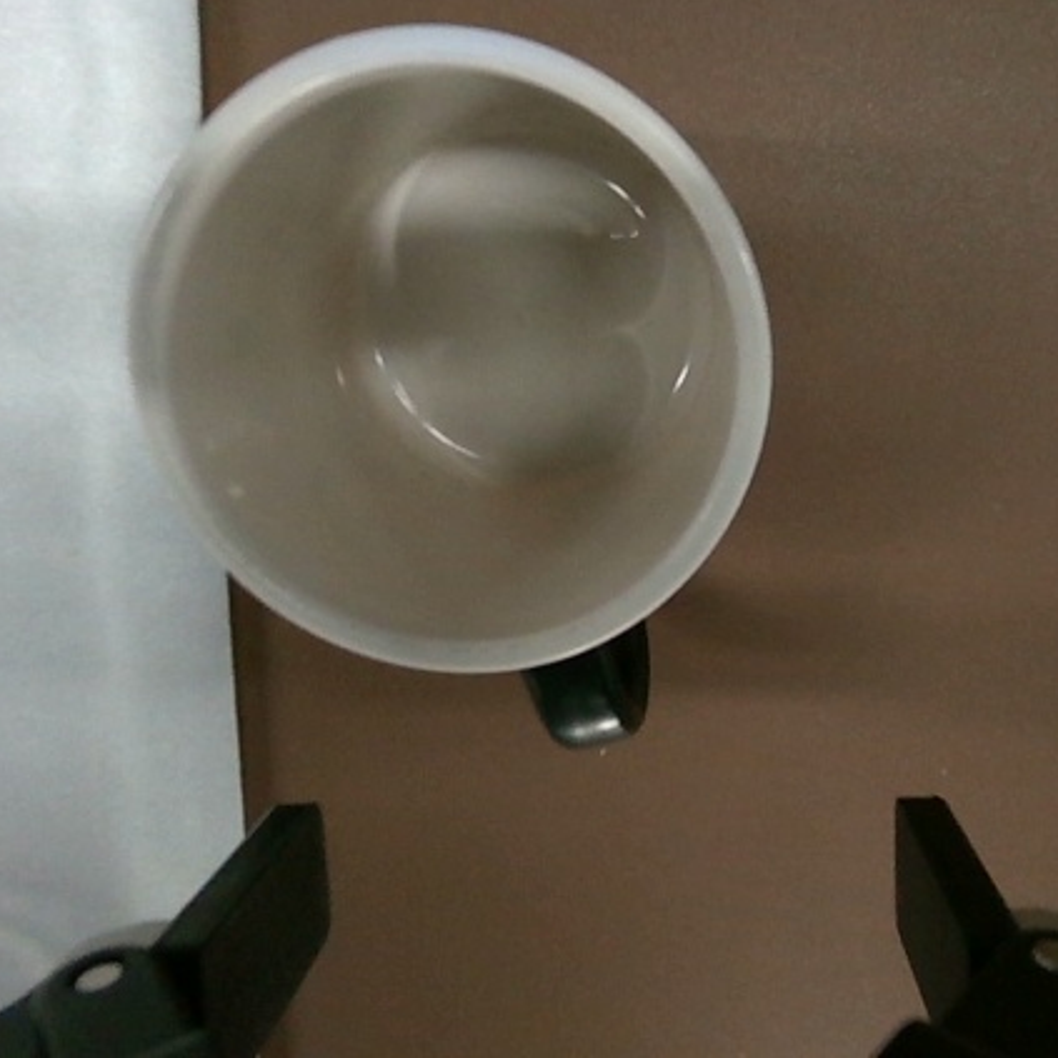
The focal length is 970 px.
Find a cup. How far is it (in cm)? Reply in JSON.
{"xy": [451, 331], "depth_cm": 22.3}
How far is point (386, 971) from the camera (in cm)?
26.7
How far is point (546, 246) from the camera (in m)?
0.218
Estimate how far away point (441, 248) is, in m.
0.218
